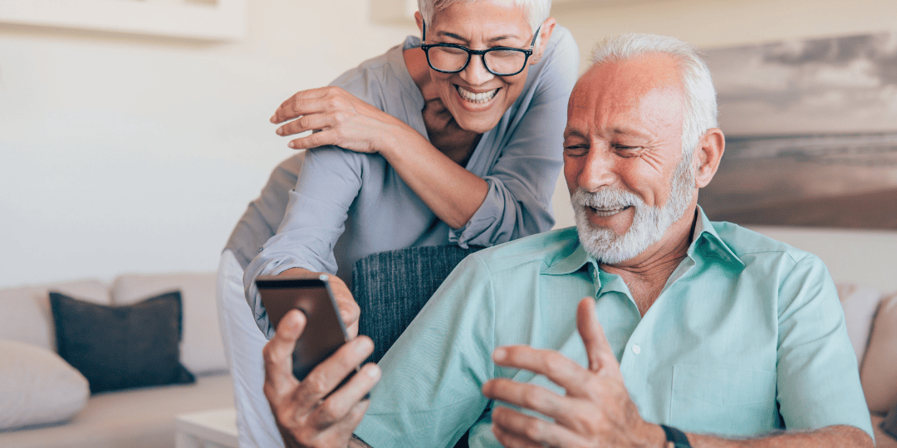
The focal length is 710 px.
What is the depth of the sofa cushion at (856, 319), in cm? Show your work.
Edge pixels: (839, 283), (860, 366)
True span ≈ 40.3 cm
Span in pixels = sqrt((860 - 839)^2 + (366 - 283)^2) = 86 px
Distance = focal length * true span / span in pixels = 710 * 40.3 / 86 = 332.7 cm
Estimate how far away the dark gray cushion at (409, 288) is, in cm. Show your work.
Edge pixels: (472, 247), (367, 361)
True span ≈ 32.6 cm
Span in pixels = sqrt((472 - 367)^2 + (361 - 247)^2) = 155 px
Distance = focal length * true span / span in pixels = 710 * 32.6 / 155 = 149.3 cm
